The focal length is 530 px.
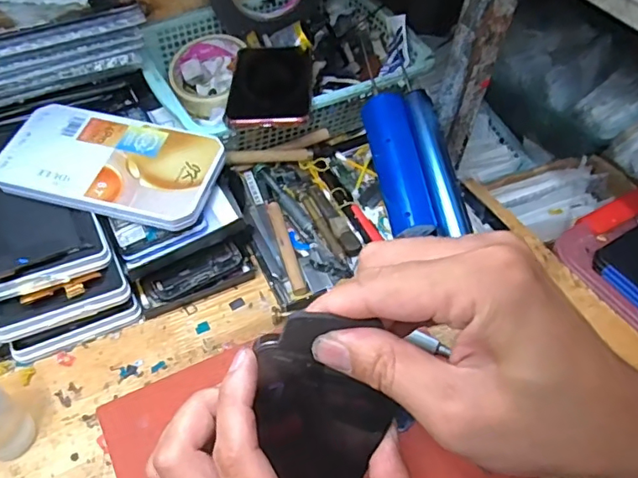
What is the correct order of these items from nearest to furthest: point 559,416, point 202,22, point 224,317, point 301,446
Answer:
1. point 559,416
2. point 301,446
3. point 224,317
4. point 202,22

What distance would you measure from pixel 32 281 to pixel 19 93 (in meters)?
0.18

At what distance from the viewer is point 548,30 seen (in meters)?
0.82

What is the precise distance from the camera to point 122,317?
0.41 metres

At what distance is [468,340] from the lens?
7.52 inches

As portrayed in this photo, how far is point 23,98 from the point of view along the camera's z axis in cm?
46.2

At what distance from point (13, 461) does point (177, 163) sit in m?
0.25

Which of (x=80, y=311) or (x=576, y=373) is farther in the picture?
(x=80, y=311)

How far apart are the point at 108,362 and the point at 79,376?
0.02m

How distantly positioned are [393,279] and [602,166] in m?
0.58

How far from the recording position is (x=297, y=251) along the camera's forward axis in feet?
1.54

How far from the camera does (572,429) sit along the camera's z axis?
0.18 meters

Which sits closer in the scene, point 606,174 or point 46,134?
point 46,134

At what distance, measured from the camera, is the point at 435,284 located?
0.19 m

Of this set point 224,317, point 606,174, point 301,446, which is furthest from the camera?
point 606,174

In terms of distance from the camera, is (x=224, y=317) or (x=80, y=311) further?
(x=224, y=317)

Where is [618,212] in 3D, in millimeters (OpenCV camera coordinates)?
(301, -24, 560)

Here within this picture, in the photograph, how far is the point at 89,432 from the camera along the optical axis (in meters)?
0.36

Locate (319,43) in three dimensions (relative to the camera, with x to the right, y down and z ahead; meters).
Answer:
(-0.001, -0.210, 0.596)

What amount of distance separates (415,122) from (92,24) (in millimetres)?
291

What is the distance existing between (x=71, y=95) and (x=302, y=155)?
220 millimetres

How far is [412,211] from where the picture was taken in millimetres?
465

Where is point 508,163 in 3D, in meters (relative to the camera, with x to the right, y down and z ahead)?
(0.240, -0.094, 0.704)
